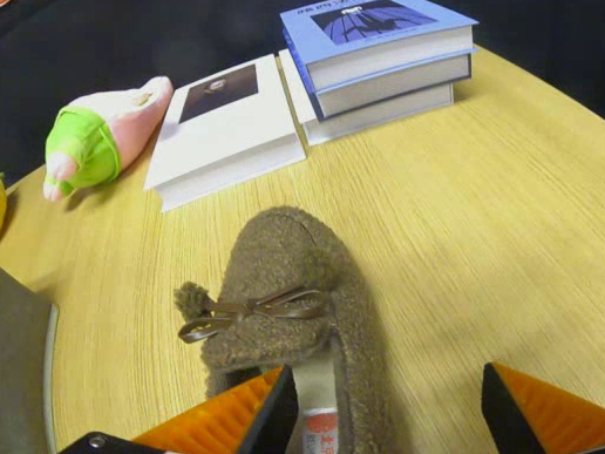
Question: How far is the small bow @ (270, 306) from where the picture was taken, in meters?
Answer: It's 0.173 meters away.

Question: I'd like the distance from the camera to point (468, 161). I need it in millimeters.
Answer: Maybe 306 millimeters.

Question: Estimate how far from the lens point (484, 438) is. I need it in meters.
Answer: Close to 0.152 meters.

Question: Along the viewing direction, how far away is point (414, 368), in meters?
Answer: 0.195 meters from the camera.

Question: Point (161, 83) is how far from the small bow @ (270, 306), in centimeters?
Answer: I'd say 51.5 centimeters.

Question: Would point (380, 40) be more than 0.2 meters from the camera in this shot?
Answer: Yes

